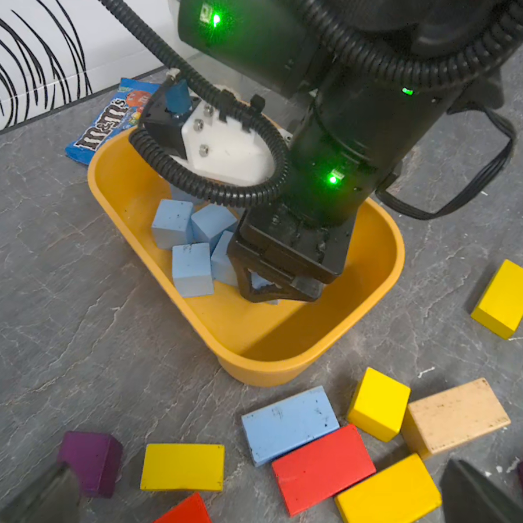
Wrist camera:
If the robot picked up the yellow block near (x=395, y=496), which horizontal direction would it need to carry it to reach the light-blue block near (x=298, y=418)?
left
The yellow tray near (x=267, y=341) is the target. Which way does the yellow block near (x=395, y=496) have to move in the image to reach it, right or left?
left
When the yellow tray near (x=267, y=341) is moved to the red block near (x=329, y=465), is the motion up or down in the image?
down
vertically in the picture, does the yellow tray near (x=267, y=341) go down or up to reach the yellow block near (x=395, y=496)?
down
